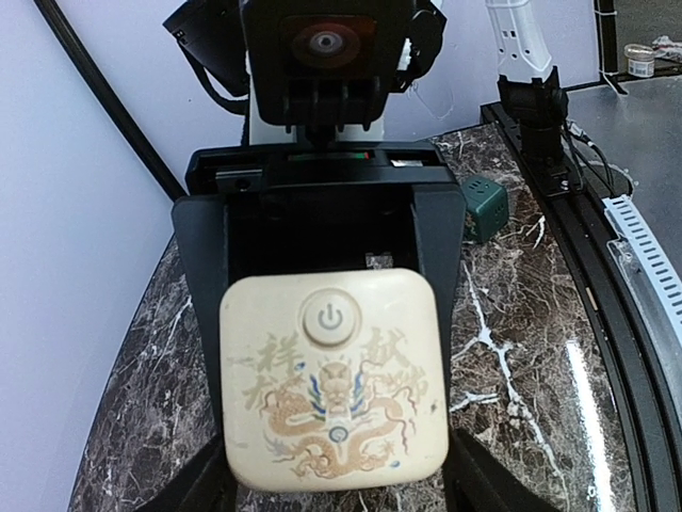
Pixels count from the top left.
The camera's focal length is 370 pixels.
Is the separation between the dark green cube plug @ (486, 196) and the tool tip below 7.9 in? Format: JSON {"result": false}
